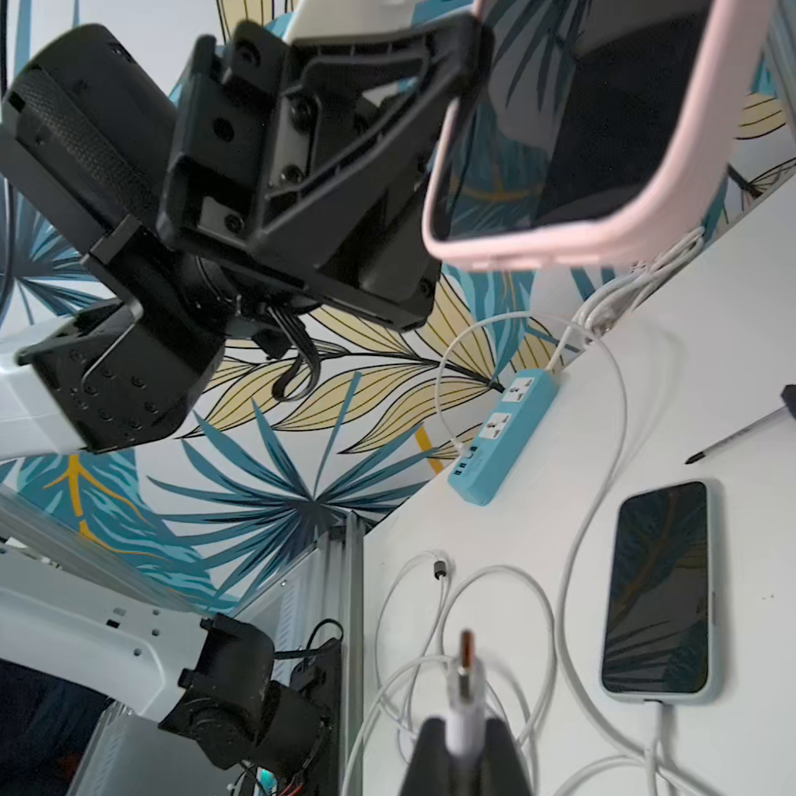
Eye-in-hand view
| distance from camera to the phone at pixel (661, 642) | 0.329m |
| length of the phone at pixel (661, 642) | 0.145m |
| the phone at pixel (661, 642) width estimate | 0.070m |
